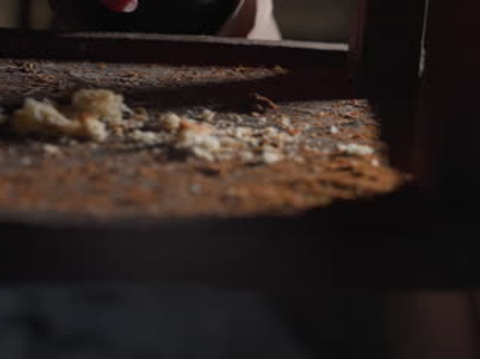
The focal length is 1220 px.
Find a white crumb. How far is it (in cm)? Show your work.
Location: (99, 104)
Edge pixels: (73, 96), (124, 110)
Size in pixels = √((124 - 73)² + (110 - 96)²) = 53 px
Physical size ≈ 2.0 cm
Depth = focal length · physical size / size in pixels = 1220 · 2.0 / 53 = 46.0 cm
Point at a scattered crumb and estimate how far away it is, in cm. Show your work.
Location: (42, 119)
Edge pixels: (13, 113), (81, 127)
Size in pixels = √((81 - 13)² + (127 - 113)²) = 69 px
Physical size ≈ 2.4 cm
Depth = focal length · physical size / size in pixels = 1220 · 2.4 / 69 = 42.4 cm
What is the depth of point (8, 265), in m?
0.323
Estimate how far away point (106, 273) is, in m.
0.323
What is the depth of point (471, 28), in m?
0.361
